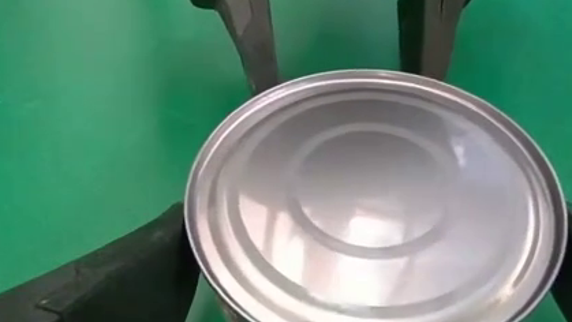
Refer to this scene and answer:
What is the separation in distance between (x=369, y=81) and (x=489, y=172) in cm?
3.7

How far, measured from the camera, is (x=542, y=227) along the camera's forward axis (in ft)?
0.272

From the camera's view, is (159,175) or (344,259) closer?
(344,259)

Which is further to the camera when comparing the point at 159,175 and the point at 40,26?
the point at 40,26

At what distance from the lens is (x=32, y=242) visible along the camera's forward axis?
0.445 ft

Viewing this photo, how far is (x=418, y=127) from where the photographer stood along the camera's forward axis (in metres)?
0.101

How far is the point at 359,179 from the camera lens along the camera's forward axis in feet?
0.310

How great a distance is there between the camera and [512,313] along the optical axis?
0.074 metres

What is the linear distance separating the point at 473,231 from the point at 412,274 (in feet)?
0.051

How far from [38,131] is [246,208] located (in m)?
0.113

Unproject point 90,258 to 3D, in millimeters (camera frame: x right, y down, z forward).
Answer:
(-33, 16, 79)

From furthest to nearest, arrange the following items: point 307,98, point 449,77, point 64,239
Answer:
point 449,77 → point 64,239 → point 307,98

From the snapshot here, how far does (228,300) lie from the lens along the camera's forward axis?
81 millimetres

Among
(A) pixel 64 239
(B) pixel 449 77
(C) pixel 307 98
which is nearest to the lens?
(C) pixel 307 98

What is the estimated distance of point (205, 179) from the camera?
0.096m

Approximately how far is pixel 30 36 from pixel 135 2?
2.03 inches

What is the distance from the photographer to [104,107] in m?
0.175

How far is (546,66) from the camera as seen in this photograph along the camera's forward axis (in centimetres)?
17.2

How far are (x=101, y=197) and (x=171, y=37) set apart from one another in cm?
9.3

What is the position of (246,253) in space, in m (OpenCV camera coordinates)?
(-0.007, 0.018, 0.086)

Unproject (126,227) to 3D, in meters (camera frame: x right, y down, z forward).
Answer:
(-0.047, 0.019, 0.137)

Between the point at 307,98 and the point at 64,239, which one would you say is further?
the point at 64,239

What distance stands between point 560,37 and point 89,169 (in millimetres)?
200
